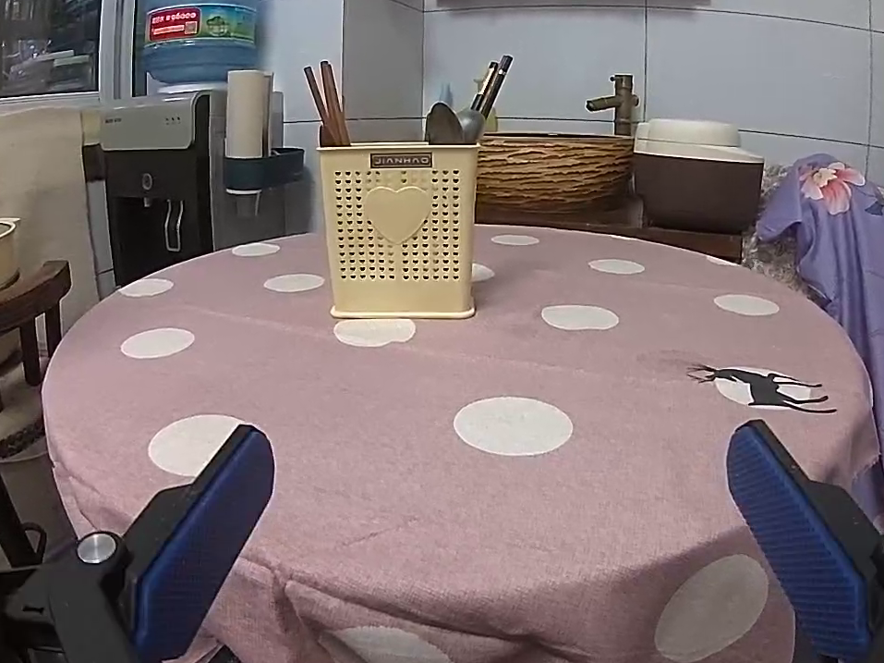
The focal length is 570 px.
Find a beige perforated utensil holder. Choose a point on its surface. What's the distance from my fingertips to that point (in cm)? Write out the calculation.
Where the fingertips would meet: at (504, 422), depth ≈ 12.9 cm
Beige perforated utensil holder: at (397, 204), depth ≈ 48.2 cm
Ahead = object depth - fingertip depth = 48.2 - 12.9 = 35.3 cm
Right of the fingertips ≈ -8.8 cm
Down from the fingertips ≈ -8.9 cm
Distance = √(ahead² + right² + down²) = √(35.3² + (-8.8)² + (-8.9)²) = 37.5 cm
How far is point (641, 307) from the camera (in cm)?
54.9
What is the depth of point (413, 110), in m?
1.45
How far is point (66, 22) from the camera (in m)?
0.92
